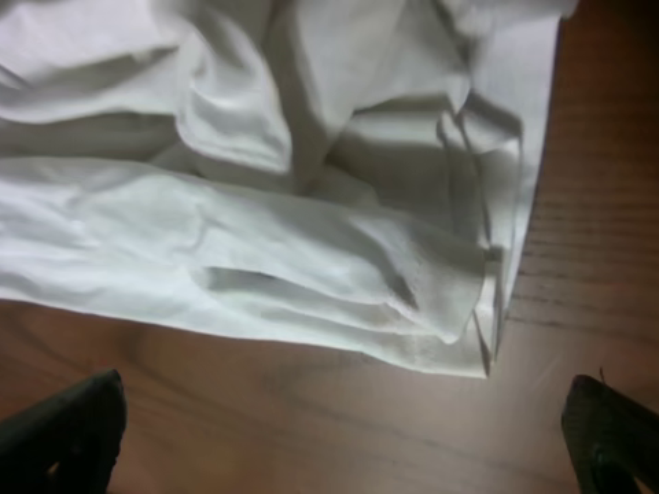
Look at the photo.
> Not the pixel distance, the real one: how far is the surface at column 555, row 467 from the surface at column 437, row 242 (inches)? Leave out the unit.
5.3
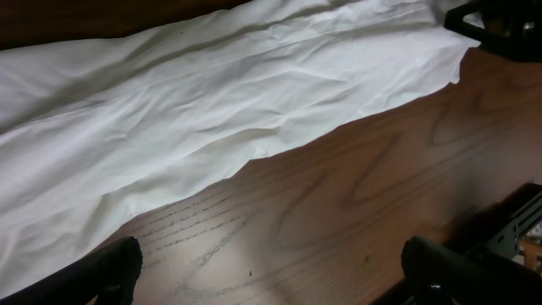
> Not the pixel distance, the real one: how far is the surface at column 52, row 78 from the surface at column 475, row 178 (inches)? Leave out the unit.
19.9
